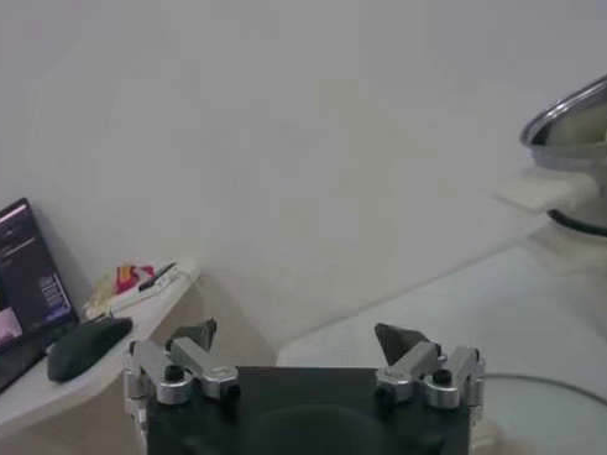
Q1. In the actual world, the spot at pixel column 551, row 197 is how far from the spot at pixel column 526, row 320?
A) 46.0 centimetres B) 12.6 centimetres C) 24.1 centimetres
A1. C

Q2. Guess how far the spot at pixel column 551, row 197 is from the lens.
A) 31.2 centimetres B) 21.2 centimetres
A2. A

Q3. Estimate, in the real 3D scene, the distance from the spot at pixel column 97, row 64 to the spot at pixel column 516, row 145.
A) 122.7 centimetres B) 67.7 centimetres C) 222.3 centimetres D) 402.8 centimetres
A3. B

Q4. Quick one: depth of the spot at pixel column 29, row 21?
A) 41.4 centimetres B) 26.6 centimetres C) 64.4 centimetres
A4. C

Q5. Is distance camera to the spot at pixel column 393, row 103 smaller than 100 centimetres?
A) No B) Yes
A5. B

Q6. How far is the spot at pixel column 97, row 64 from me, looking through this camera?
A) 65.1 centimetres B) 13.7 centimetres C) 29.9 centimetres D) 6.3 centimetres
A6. A

